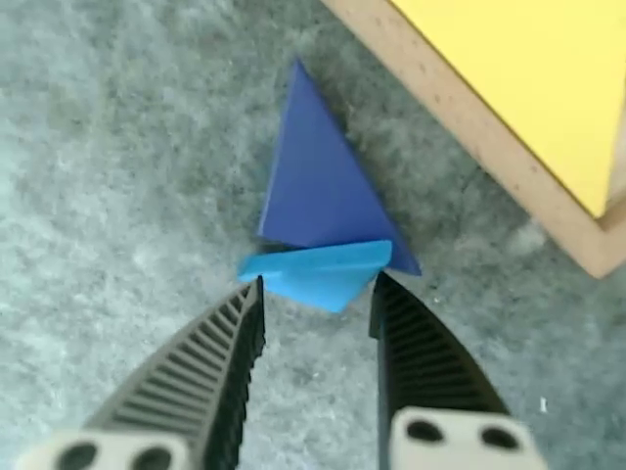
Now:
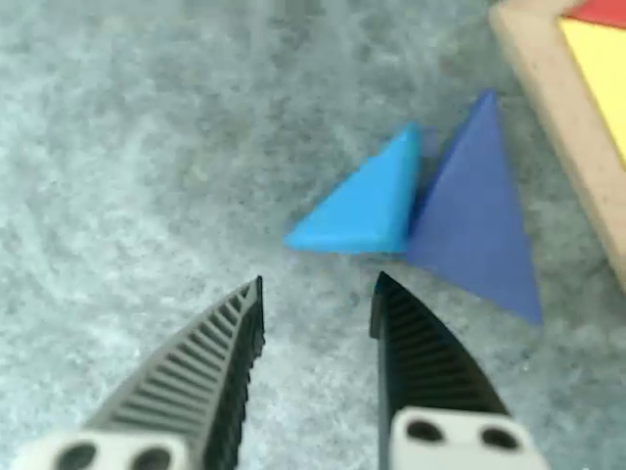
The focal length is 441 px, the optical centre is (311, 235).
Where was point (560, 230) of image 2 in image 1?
[420, 146]
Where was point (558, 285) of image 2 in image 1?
[438, 204]
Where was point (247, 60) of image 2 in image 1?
[73, 51]
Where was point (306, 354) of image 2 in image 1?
hidden
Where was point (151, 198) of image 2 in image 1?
[32, 201]
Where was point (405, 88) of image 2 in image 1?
[218, 39]
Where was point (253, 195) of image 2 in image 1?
[119, 177]
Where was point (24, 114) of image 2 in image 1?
out of view
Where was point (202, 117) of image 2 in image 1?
[52, 114]
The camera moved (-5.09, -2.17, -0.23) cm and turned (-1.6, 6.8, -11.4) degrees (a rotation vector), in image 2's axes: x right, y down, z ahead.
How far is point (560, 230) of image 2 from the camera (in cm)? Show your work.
Same point in image 1: (420, 146)
Lens distortion: small
Without the rotation = (420, 146) rotated by (1.6, -6.8, 11.4) degrees = (383, 153)
Shift in x = 383 − 560 = -177 px
Pixels from centre = 383 − 311 = 72 px
Depth = (focal length × move right − pixels from centre × move ahead) ÷ shift = (441 × (-5.09) − 72 × (-0.23)) ÷ (-177) = (-2244.69 − (-16.56)) ÷ (-177) = -2228.13 ÷ (-177) = 12.6 cm
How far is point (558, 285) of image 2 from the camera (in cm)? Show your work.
Same point in image 1: (438, 204)
Lens distortion: small
Without the rotation = (438, 204) rotated by (1.6, -6.8, 11.4) degrees = (388, 213)
Shift in x = 388 − 558 = -170 px
Pixels from centre = 388 − 311 = 77 px
Depth = (focal length × move right − pixels from centre × move ahead) ÷ shift = (441 × (-5.09) − 77 × (-0.23)) ÷ (-170) = (-2244.69 − (-17.71)) ÷ (-170) = -2226.98 ÷ (-170) = 13.1 cm
